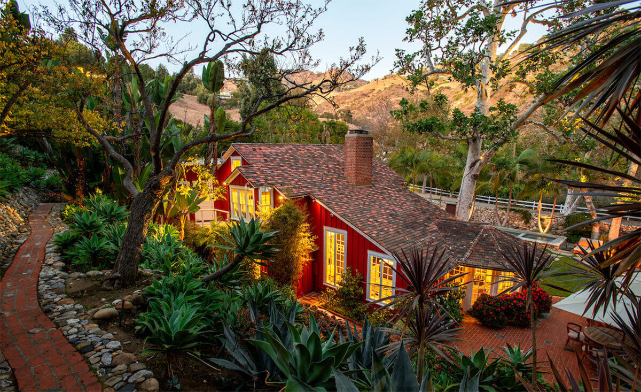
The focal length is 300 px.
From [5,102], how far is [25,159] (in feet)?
34.9

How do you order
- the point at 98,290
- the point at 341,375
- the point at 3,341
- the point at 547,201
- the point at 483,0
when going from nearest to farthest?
the point at 341,375 → the point at 3,341 → the point at 98,290 → the point at 483,0 → the point at 547,201

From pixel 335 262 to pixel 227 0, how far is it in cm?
924

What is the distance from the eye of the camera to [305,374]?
295 centimetres

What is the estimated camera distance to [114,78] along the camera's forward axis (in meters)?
10.7

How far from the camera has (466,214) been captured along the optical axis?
15.4 metres

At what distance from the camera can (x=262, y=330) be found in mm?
3793

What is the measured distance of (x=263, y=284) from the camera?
24.0 ft

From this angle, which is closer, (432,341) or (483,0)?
(432,341)

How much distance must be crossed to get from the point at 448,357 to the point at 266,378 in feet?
10.7

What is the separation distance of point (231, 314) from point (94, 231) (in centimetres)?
581

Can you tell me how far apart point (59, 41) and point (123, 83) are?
7.57 ft

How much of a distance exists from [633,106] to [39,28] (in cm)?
1173

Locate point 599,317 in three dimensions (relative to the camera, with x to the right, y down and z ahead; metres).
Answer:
(7.98, 3.47, 8.57)

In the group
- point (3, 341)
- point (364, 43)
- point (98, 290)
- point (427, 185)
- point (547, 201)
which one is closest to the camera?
point (3, 341)

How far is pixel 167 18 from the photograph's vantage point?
6.73m

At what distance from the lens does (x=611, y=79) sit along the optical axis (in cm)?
243

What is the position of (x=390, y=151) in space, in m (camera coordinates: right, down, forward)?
(9.83, -6.28, 41.97)

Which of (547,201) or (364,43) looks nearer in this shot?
(364,43)

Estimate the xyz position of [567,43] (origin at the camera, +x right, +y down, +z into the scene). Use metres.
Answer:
(2.39, -1.48, 2.90)

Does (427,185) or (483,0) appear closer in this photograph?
(483,0)

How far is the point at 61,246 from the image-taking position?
7469mm

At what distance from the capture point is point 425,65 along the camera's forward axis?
1431 cm
